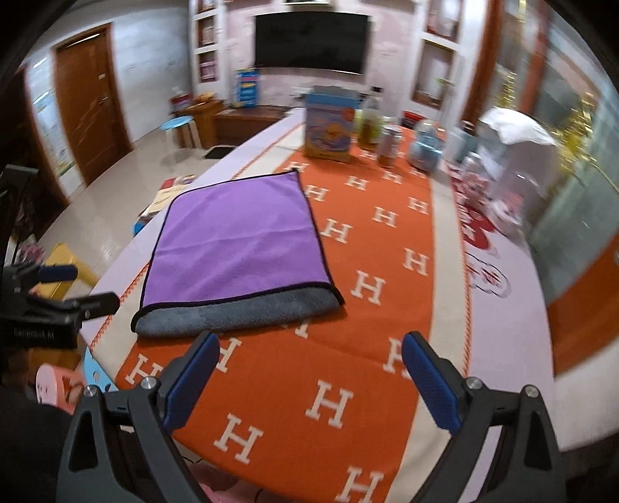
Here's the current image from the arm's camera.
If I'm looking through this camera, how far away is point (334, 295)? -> About 30.3 cm.
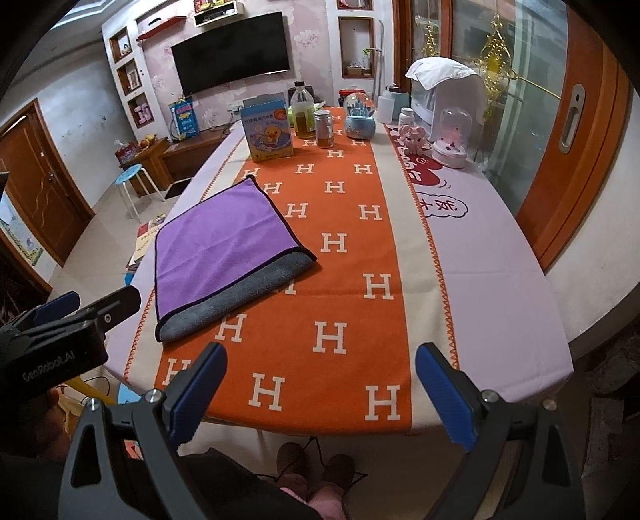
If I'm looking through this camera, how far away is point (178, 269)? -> About 42.2 cm.
